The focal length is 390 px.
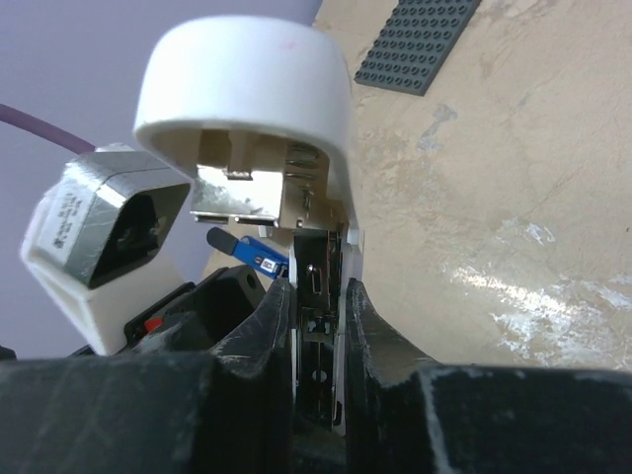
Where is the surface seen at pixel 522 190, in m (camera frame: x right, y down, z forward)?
(0.172, -0.046, 0.333)

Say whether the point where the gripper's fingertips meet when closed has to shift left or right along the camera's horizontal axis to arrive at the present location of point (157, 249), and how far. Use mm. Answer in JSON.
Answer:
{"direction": "left", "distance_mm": 71}

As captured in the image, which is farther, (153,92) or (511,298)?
(511,298)

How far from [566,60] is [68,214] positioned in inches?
15.85

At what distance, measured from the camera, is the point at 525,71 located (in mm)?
368

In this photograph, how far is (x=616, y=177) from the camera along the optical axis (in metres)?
0.288

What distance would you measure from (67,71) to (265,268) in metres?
0.378

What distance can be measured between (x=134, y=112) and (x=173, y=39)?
575 millimetres

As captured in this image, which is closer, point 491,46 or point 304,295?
point 304,295

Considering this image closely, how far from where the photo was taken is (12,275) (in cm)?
53.0

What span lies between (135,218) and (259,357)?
0.290ft

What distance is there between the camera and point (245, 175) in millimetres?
101

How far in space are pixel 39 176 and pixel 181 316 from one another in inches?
20.47

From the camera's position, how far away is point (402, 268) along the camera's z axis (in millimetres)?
392

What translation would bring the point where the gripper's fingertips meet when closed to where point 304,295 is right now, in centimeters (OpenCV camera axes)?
(-0.5, 0.0, -1.5)

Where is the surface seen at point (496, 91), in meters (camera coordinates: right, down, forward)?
(0.172, -0.151, 0.383)

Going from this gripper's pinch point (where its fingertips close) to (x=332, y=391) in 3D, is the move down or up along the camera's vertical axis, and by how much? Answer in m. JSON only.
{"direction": "down", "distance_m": 0.035}

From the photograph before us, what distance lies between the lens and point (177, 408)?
0.032m

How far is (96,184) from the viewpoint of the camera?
0.127 m

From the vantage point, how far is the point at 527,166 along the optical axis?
33.7cm

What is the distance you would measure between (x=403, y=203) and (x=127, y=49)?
17.98 inches

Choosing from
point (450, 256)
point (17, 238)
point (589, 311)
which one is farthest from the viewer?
point (17, 238)

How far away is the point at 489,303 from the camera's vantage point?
1.056 feet

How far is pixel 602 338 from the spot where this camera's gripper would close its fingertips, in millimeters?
228

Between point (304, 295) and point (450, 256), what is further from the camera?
point (450, 256)

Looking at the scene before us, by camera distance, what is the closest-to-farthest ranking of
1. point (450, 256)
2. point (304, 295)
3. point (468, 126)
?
point (304, 295)
point (450, 256)
point (468, 126)

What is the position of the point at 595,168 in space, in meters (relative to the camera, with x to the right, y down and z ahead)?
(0.212, -0.058, 0.299)
